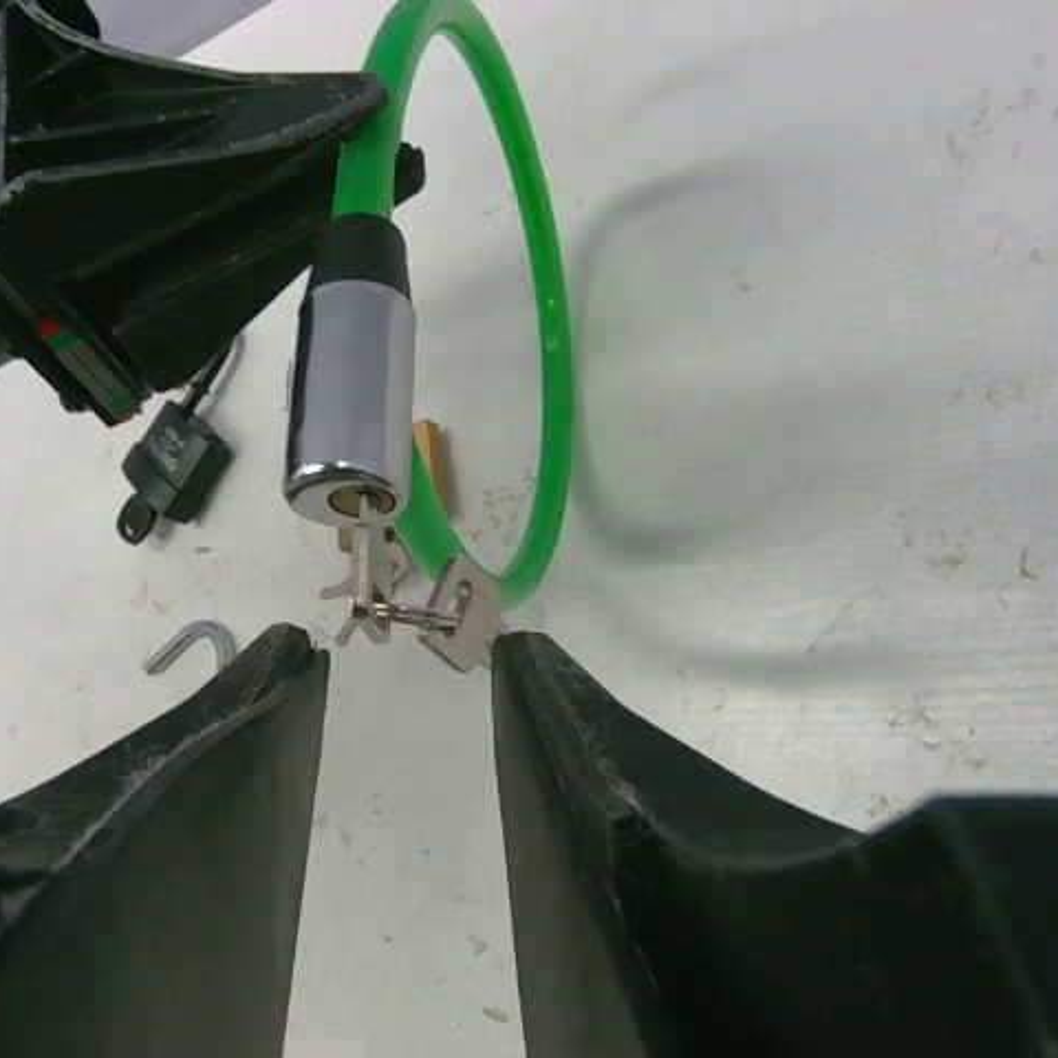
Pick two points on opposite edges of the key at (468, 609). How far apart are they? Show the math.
Physical span ≈ 1.6 cm
Edges: (443, 657), (487, 576)
Span in the image = √((487 - 443)² + (657 - 576)²) = 92 px
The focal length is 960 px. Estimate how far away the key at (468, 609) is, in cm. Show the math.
Depth = focal length × physical span / span in the image = 960 × 1.6 / 92 = 16.7 cm
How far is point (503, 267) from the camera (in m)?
0.430
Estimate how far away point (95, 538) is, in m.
0.586
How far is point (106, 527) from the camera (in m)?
0.579
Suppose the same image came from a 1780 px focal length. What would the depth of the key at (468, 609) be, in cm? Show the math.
Depth = focal length × physical span / span in the image = 1780 × 1.6 / 92 = 31.0 cm
